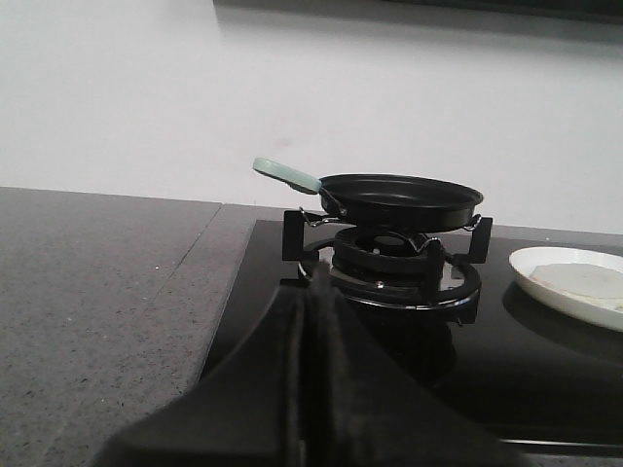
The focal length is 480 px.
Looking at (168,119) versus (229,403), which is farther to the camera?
(168,119)

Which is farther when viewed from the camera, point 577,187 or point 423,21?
point 577,187

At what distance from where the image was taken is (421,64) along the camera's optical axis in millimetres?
694

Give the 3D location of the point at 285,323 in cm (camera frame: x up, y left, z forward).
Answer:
(-2.3, 0.6, 9.9)

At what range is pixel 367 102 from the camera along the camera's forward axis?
0.706 metres

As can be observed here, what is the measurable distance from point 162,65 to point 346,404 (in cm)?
69.3

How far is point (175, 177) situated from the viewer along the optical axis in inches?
28.62

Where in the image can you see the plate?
[527,263]

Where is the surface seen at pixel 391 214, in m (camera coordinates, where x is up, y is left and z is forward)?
(-0.002, -0.064, 0.381)

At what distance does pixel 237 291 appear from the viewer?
41.6 cm

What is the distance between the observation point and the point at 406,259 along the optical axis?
428 millimetres

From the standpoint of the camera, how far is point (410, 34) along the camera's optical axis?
0.682 m

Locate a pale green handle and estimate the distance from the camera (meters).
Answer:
(284,174), 0.372 meters

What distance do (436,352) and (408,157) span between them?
434 mm

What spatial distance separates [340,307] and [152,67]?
661 mm

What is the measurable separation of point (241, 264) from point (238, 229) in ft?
0.455

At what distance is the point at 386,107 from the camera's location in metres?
0.709

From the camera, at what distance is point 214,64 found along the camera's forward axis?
0.684m

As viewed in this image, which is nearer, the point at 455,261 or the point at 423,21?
the point at 455,261
